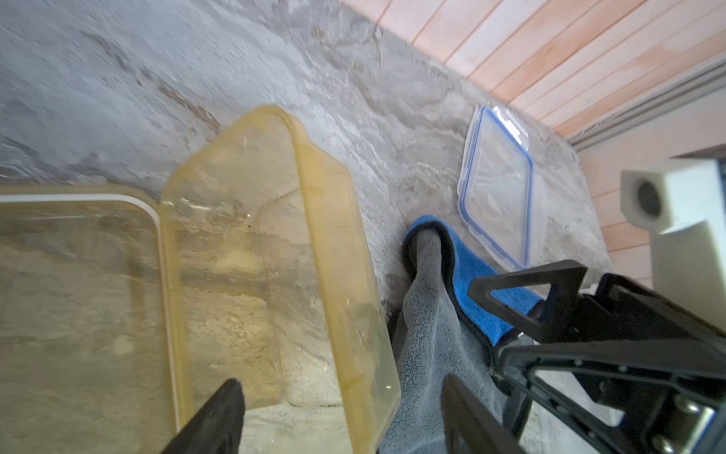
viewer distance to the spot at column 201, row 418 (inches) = 2.8
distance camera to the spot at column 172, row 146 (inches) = 7.9
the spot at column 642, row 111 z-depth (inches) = 26.4
